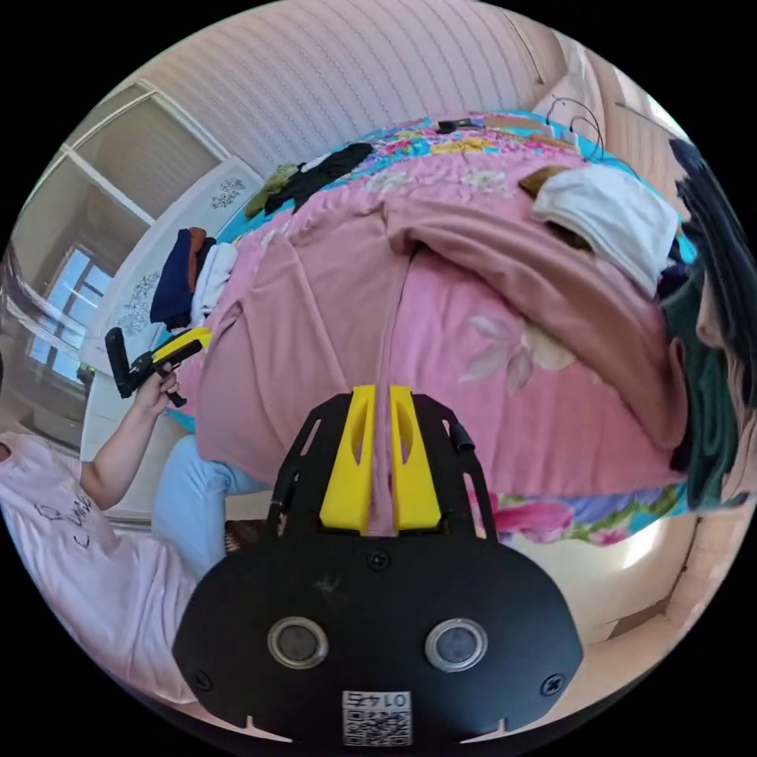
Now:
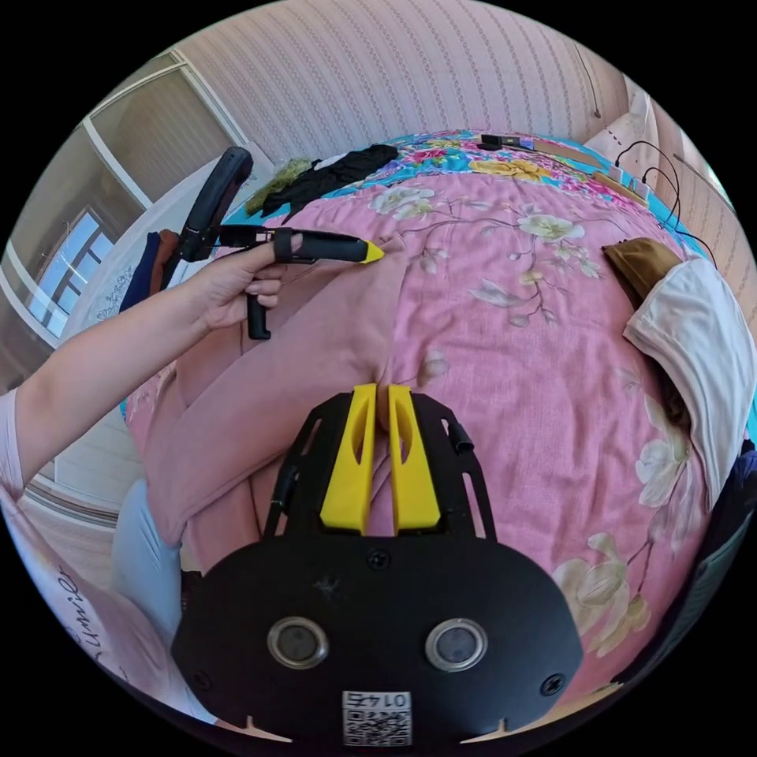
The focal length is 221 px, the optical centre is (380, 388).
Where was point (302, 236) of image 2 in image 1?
moved
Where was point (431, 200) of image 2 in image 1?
[405, 177]
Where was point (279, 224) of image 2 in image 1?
[289, 214]
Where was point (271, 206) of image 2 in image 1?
[273, 205]
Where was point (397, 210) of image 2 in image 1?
[383, 187]
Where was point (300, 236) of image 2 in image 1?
moved
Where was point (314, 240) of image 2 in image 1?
moved
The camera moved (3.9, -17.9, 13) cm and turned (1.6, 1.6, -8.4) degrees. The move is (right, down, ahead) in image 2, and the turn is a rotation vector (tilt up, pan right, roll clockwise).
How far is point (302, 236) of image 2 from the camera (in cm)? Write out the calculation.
Match in image 1: it moved, so can't triangulate
Estimated depth ≈ 16.9 cm
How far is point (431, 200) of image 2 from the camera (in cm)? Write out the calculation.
Match in image 1: (405, 177)
Lens distortion: too large to triangulate
Estimated depth ≈ 28.5 cm
